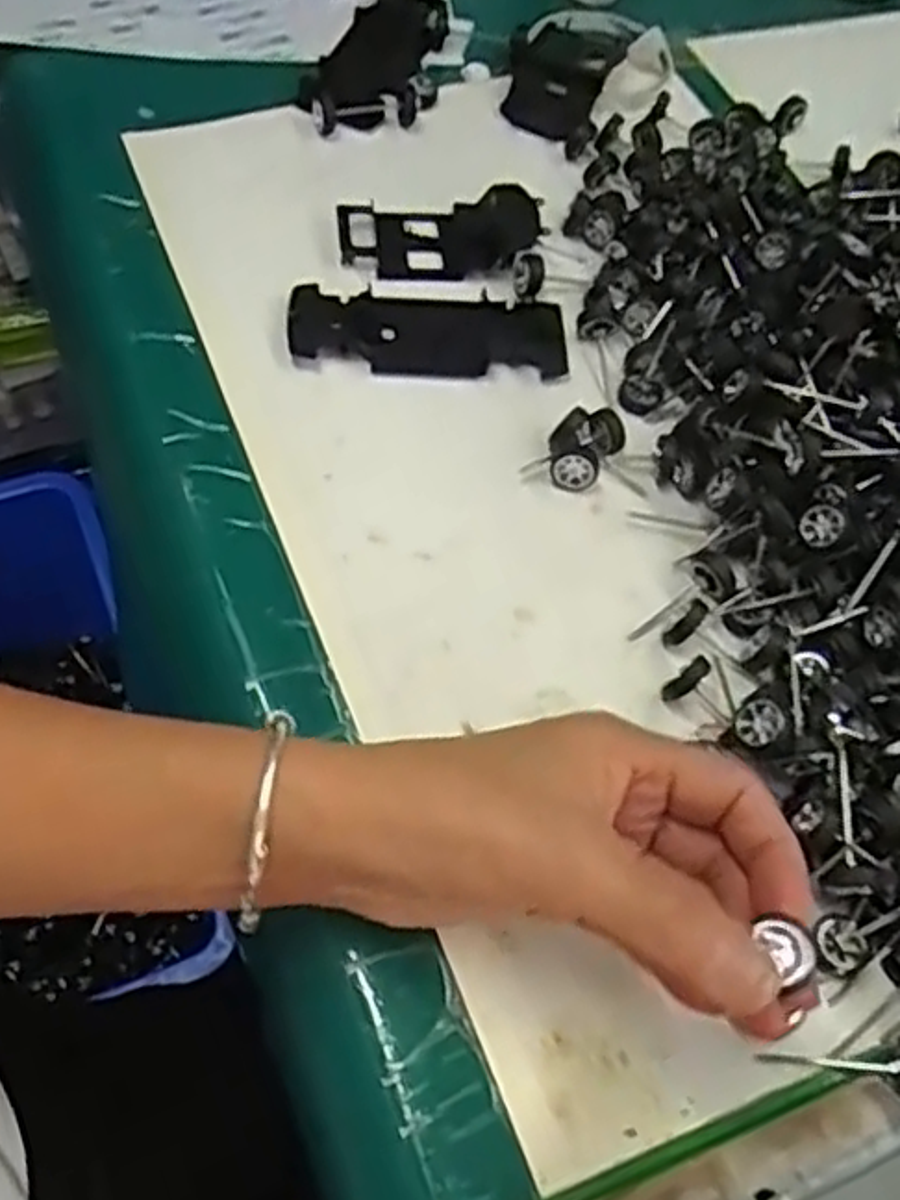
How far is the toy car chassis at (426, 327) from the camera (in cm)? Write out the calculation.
Endpoints: (286, 325), (566, 346)
Actual span ≈ 12.7 cm
Span in pixels = √((566 − 286)² + (346 − 325)²) = 281 px
Focal length ≈ 1060 px
Depth = focal length × actual span / span in pixels = 1060 × 12.7 / 281 = 47.9 cm
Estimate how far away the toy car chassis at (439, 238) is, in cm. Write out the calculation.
Endpoints: (340, 251), (541, 225)
Actual span ≈ 9.7 cm
Span in pixels = √((541 − 340)² + (251 − 225)²) = 203 px
Depth = focal length × actual span / span in pixels = 1060 × 9.7 / 203 = 50.7 cm
